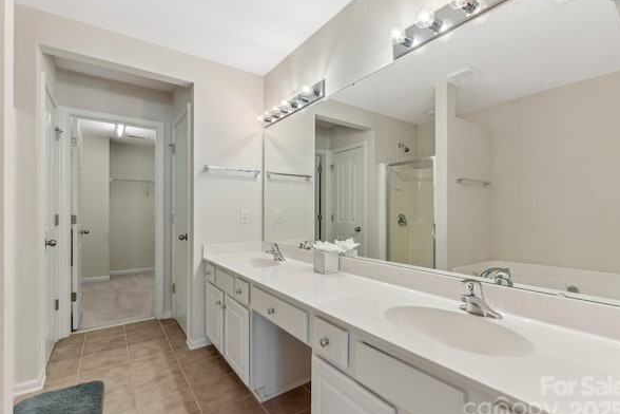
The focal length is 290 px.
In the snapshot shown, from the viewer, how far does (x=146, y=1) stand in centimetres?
183

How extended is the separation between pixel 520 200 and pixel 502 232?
141 mm

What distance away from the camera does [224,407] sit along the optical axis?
169 cm

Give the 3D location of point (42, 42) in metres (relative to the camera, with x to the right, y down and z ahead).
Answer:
(-1.77, -1.08, 1.95)

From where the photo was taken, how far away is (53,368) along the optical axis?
210 centimetres

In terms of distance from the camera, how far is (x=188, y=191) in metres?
2.56

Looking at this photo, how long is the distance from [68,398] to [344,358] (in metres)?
1.88

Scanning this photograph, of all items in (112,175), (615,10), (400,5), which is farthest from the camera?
(112,175)

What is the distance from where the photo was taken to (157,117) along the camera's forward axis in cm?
310

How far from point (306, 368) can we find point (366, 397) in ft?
3.84

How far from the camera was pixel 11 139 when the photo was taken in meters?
0.73

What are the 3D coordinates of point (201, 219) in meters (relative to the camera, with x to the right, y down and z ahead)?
(-0.90, 0.10, 2.43)

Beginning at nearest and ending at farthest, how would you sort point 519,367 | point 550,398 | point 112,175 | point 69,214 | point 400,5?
point 550,398
point 519,367
point 400,5
point 69,214
point 112,175

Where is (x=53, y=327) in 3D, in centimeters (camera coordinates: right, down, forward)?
(-211, 99, 237)

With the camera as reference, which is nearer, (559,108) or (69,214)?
(559,108)

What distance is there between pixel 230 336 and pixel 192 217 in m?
1.04

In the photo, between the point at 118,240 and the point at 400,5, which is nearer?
the point at 400,5

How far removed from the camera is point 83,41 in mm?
2066

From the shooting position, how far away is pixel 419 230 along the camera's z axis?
1411 mm

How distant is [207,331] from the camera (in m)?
2.37

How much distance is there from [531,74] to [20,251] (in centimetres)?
289

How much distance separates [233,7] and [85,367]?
8.92 ft

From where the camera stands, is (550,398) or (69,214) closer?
(550,398)
